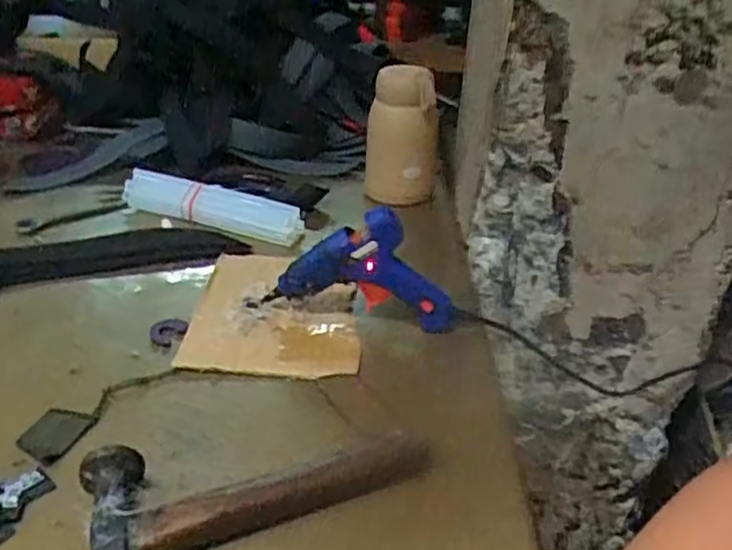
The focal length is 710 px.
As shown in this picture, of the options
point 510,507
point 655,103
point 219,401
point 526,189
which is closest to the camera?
point 510,507

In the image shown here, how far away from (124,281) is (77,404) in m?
0.154

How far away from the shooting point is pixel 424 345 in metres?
0.532

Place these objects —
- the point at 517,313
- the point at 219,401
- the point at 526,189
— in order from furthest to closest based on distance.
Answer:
the point at 517,313
the point at 526,189
the point at 219,401

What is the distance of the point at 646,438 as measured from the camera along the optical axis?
68.3cm

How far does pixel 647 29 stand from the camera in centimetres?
50.4

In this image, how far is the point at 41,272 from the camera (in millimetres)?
584

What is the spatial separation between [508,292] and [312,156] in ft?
1.053

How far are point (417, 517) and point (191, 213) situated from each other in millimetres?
420

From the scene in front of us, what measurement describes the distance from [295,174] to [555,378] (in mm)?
366

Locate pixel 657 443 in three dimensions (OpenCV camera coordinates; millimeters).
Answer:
(280, 162, 683)

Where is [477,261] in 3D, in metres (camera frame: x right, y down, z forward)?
(0.106, -0.013, 0.680)

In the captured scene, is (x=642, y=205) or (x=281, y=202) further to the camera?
(x=281, y=202)

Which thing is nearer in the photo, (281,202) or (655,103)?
(655,103)

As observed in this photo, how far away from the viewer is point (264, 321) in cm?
54.4

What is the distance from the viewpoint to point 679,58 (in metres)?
0.509

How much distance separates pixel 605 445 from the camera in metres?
0.690

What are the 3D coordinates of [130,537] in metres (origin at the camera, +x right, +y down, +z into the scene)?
(-0.113, 0.125, 0.340)

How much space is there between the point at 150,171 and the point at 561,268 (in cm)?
41.0

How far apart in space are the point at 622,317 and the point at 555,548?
29.4cm

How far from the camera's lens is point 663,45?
509 millimetres

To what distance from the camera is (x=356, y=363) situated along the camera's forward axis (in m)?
0.505

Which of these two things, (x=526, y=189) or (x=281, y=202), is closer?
(x=526, y=189)
